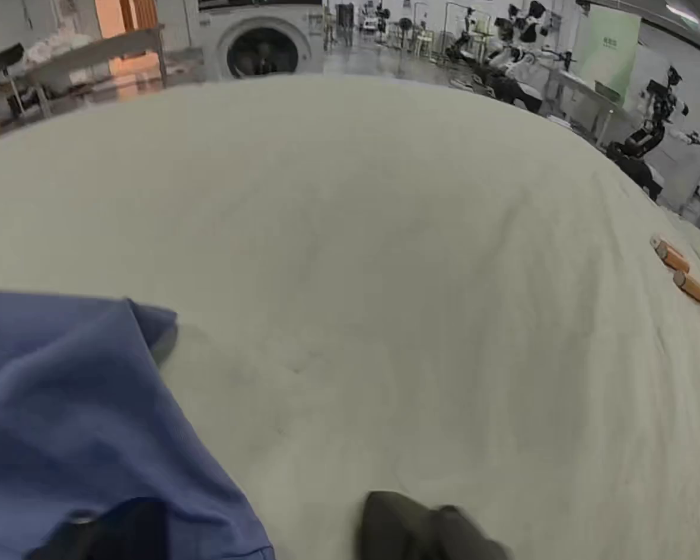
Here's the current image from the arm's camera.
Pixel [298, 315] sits 6.2 inches from the camera.
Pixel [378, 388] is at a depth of 5.5 inches.
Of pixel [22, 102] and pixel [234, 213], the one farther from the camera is pixel [22, 102].
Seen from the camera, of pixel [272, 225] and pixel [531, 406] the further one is pixel [272, 225].
